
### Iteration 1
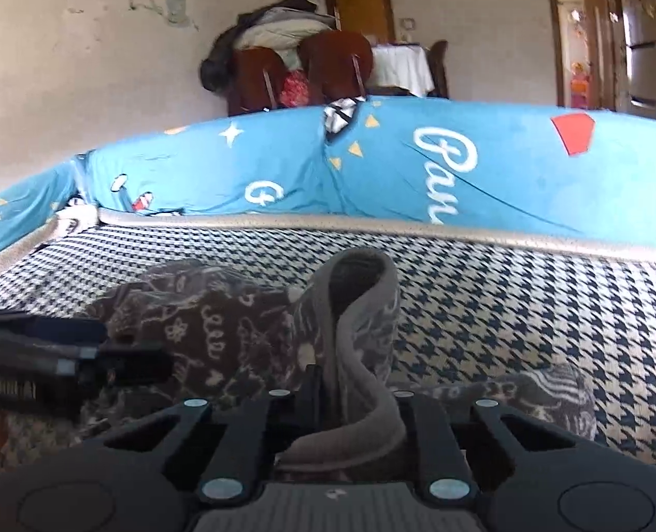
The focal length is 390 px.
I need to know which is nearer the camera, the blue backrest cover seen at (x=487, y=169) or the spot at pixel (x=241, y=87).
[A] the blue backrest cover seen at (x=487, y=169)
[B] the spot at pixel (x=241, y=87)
A
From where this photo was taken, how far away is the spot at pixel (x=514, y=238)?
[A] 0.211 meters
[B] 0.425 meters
B

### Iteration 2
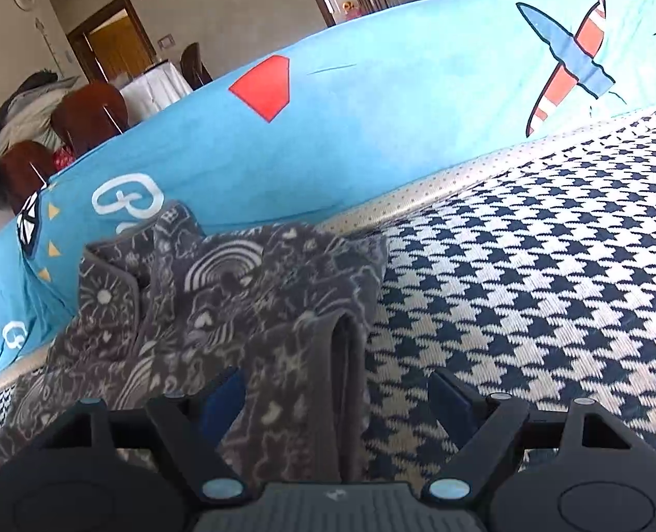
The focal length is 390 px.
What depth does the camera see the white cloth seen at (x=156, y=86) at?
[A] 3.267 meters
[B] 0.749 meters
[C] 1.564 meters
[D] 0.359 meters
C
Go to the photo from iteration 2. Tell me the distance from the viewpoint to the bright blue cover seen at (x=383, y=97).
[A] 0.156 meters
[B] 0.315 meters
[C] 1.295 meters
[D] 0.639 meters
B

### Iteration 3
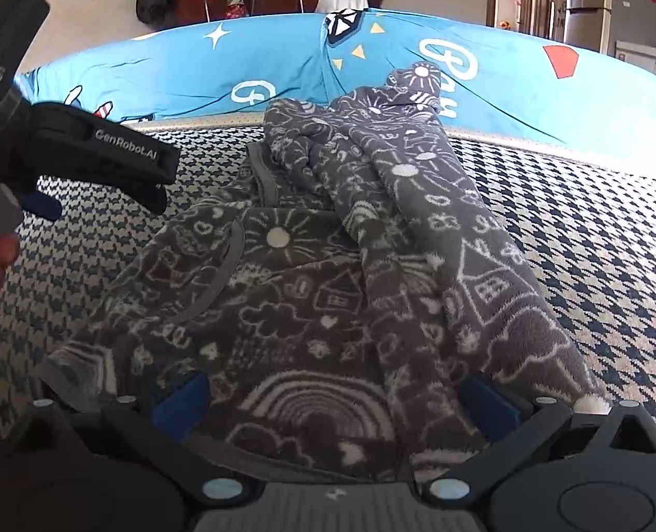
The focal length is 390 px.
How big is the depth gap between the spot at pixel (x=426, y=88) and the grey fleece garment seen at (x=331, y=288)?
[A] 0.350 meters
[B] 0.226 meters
B

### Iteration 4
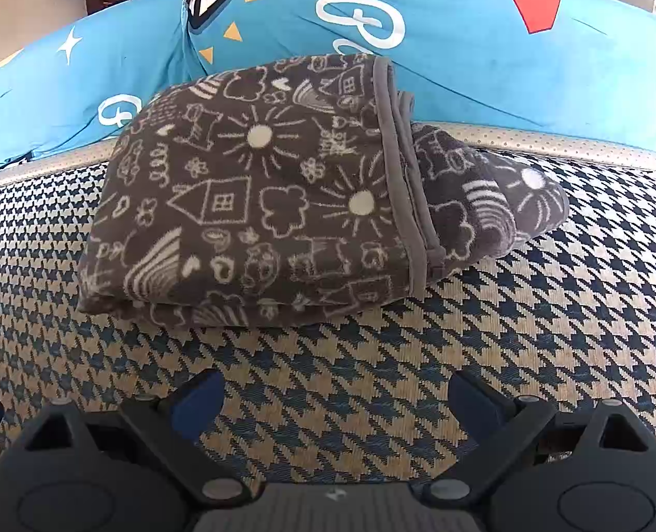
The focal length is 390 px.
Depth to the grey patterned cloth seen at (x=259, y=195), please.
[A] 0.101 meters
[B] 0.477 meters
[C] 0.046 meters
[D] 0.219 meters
D
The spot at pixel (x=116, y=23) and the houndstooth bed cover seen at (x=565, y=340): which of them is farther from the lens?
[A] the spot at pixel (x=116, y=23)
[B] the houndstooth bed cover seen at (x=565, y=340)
A
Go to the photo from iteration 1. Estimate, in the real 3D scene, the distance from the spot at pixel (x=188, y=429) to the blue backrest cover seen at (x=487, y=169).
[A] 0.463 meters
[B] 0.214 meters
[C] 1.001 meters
A
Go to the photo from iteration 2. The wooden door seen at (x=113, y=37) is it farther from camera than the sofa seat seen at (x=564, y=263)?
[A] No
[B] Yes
B
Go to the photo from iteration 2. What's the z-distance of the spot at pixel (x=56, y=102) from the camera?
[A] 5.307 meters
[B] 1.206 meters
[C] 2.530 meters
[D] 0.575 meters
B
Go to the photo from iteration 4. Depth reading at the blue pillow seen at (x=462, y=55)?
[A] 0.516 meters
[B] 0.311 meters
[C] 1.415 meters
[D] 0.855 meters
B
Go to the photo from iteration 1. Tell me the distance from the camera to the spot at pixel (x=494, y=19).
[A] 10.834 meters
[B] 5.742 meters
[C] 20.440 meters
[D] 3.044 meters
D
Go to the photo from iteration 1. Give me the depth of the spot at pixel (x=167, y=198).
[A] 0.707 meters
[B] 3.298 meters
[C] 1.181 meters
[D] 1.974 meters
A
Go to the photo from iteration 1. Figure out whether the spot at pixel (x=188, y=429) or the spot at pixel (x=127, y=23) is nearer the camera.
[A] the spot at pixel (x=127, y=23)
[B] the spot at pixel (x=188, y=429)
B
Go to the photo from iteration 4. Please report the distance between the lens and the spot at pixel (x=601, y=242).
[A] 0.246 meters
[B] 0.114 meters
A
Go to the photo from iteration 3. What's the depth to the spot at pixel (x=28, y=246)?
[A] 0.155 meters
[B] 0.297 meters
B
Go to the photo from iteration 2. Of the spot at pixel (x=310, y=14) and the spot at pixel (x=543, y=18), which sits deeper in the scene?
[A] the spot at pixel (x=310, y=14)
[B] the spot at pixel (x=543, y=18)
A
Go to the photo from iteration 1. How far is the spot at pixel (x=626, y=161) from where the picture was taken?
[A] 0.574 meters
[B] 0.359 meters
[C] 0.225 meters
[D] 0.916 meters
B
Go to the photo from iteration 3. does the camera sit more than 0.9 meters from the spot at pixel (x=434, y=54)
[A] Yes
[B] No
B
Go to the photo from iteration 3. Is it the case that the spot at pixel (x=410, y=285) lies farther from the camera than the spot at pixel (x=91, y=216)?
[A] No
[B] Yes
A
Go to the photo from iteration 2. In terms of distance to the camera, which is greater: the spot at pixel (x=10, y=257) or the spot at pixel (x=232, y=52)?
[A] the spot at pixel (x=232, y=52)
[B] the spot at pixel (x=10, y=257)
A
